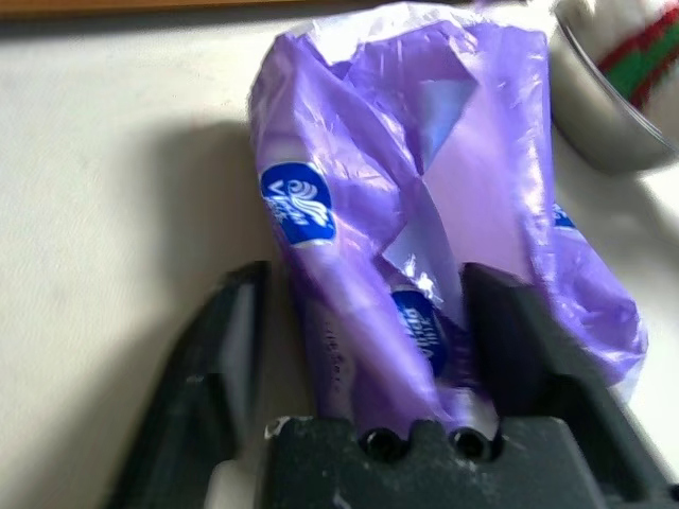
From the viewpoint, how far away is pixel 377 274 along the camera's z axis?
99 millimetres

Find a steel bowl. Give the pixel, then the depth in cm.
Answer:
(610, 127), 20.0 cm

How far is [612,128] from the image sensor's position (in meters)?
0.20

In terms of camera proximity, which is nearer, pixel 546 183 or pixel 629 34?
pixel 546 183

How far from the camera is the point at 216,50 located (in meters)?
0.15

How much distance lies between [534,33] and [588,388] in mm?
119

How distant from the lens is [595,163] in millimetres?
214

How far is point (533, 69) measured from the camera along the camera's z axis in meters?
0.13

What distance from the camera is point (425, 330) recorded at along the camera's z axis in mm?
102

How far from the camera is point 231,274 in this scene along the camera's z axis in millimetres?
98

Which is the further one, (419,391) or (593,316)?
(593,316)

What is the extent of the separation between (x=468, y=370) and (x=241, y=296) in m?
0.06

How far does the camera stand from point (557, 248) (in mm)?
122

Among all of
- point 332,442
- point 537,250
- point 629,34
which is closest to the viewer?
point 332,442

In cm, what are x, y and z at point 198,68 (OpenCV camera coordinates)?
(-5.0, -6.8, 14.8)

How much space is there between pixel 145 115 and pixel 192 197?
34 millimetres

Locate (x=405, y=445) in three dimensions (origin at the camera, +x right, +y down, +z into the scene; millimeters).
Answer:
(10, 29, 63)

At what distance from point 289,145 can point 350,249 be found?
2.9 cm
